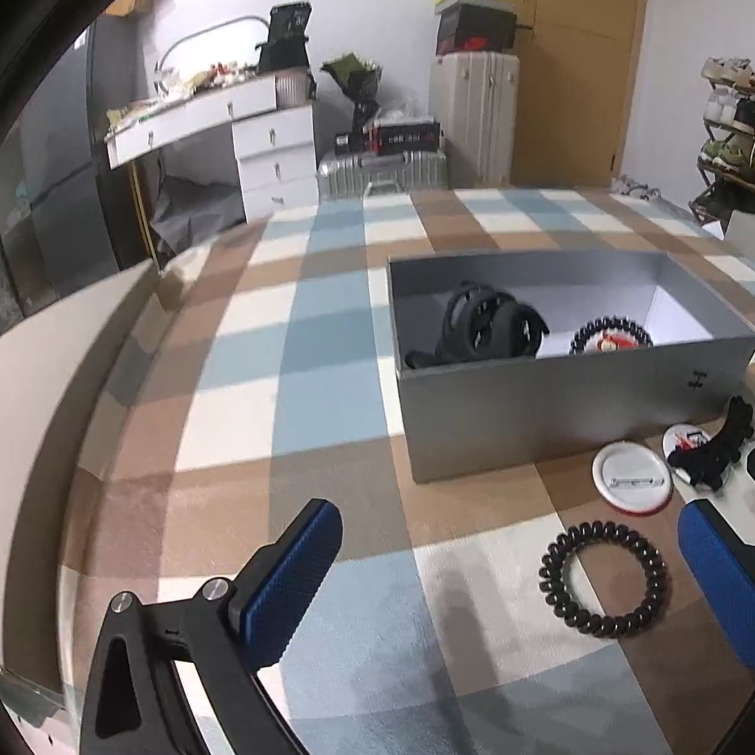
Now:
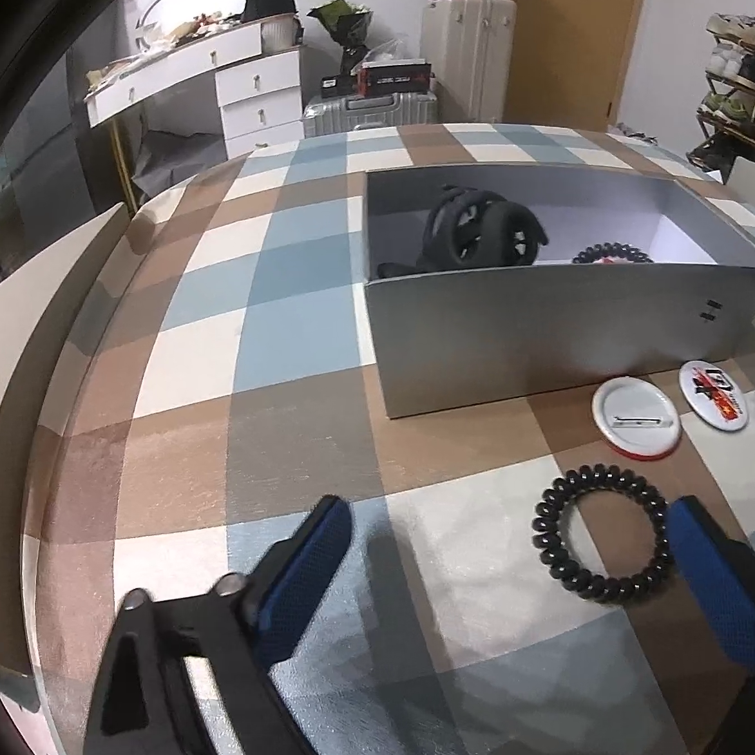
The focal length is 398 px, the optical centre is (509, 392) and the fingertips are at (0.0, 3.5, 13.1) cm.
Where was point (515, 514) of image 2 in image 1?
[525, 564]
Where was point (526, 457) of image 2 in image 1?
[534, 515]
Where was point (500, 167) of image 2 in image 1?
[509, 256]
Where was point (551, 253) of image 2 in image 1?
[554, 328]
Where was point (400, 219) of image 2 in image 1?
[421, 303]
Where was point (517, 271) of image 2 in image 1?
[524, 363]
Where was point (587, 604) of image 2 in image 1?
[586, 638]
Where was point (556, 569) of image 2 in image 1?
[559, 609]
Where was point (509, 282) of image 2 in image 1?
[518, 373]
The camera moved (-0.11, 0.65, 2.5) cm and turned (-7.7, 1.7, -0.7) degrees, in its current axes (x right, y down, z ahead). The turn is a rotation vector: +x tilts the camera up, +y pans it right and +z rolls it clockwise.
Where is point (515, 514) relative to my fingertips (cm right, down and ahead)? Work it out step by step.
Same point in image 1: (525, 564)
Lens distortion: too large to triangulate
Estimated depth ≈ 13.2 cm
Right of the camera ≈ 0.2 cm
Down from the camera ≈ 4.2 cm
Offset = (right, down, depth) - fingertips = (0.2, 4.2, 13.2) - (0.0, 3.5, 13.1) = (0.2, 0.7, 0.1) cm
Between the fingers? yes
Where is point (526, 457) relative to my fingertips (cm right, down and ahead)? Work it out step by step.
Same point in image 1: (534, 515)
Lens distortion: small
Corrected for the turn = (534, 515) rotated by (7.7, -1.7, 0.7) degrees = (520, 458)
Shift in x = 520 - 526 = -6 px, too small to triangulate
Estimated depth ≈ 14.7 cm
Right of the camera = (x - centre x) · depth / focal length = (526 - 509) · 14.7 / 398 = 0.6 cm
Down from the camera = (y - centre y) · depth / focal length = (457 - 392) · 14.7 / 398 = 2.4 cm
Offset = (right, down, depth) - fingertips = (0.6, 2.4, 14.7) - (0.0, 3.5, 13.1) = (0.6, -1.1, 1.6) cm
Between the fingers? no
